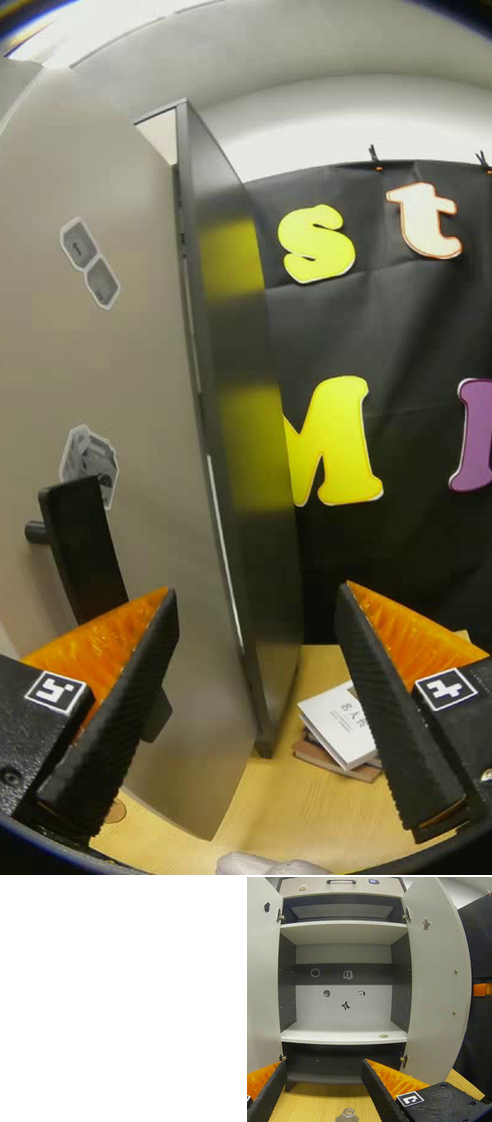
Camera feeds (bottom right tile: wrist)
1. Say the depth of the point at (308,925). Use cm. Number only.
45.6
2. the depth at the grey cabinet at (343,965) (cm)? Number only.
75.7
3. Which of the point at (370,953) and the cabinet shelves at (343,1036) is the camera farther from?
point at (370,953)
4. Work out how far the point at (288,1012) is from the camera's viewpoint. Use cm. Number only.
62.6
